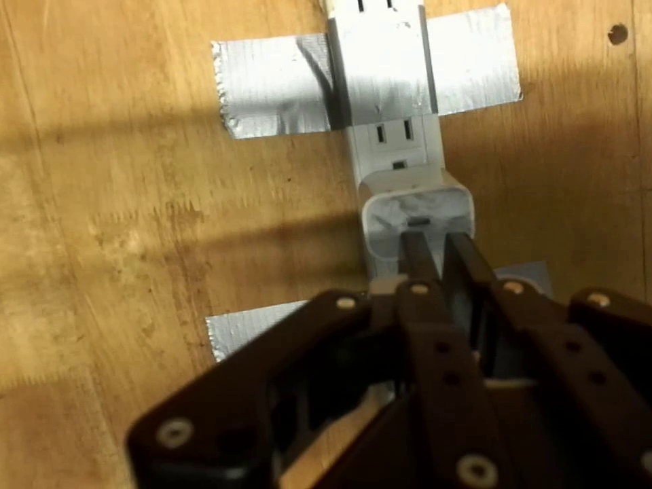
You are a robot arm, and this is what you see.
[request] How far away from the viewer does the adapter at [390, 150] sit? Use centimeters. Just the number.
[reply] 23.9
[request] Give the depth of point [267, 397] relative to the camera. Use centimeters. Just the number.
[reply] 9.0
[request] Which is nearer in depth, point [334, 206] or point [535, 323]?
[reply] point [535, 323]
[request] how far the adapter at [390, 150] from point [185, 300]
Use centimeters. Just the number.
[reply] 14.1
